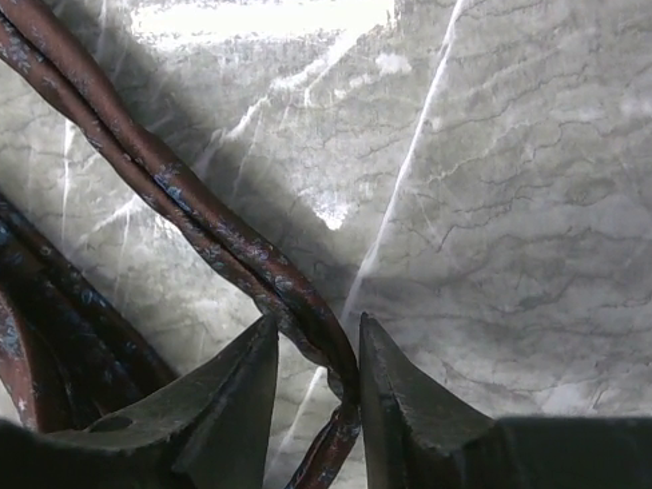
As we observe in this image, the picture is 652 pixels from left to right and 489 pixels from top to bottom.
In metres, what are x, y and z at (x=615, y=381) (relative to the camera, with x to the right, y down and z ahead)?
(0.082, 0.039, 0.144)

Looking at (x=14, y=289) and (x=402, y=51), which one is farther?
(x=14, y=289)

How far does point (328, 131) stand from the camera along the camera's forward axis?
14.6 centimetres

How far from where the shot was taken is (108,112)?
6.07 inches

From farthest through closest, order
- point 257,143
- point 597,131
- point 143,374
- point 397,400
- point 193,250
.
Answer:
1. point 143,374
2. point 193,250
3. point 257,143
4. point 597,131
5. point 397,400

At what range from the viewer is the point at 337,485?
192 millimetres

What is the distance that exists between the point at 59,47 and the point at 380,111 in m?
0.094

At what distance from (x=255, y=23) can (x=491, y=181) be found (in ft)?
0.246

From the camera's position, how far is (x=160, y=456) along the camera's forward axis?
0.193 feet

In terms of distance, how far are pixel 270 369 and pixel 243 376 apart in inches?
1.55

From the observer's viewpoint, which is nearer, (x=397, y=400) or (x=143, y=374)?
(x=397, y=400)

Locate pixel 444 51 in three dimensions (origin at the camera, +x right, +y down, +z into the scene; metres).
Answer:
(0.029, -0.047, 0.130)

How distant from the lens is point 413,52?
0.433 feet

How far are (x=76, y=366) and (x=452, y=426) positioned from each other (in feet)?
0.551

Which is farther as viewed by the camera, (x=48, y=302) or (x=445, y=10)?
(x=48, y=302)

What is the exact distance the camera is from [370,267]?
0.156 metres

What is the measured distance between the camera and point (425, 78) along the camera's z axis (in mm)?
133

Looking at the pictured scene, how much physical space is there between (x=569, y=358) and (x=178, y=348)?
0.132 metres

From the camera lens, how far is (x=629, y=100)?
120 millimetres

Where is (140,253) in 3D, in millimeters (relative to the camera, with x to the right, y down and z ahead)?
(-64, 3, 182)

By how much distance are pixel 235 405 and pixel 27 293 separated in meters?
0.135

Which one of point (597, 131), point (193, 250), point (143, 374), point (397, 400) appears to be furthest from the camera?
point (143, 374)

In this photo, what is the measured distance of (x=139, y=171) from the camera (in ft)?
0.528
